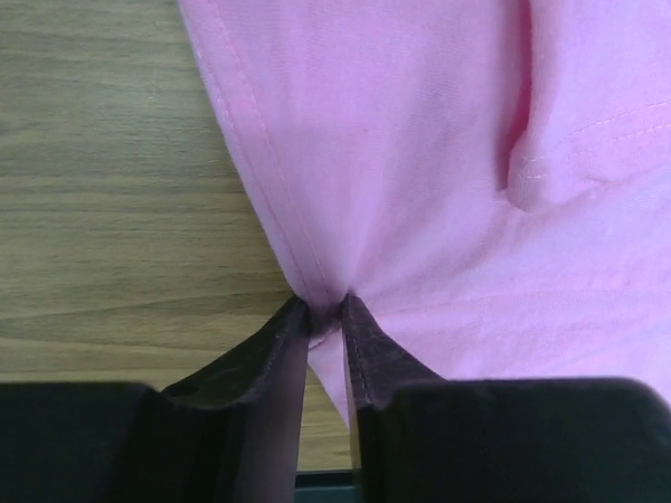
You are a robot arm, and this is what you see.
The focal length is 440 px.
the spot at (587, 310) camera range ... 6.4 inches
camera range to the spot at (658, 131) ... 4.7 inches
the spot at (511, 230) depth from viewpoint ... 5.4 inches
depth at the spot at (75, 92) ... 4.1 inches
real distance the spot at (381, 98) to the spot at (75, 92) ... 2.9 inches
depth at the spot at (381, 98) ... 4.4 inches
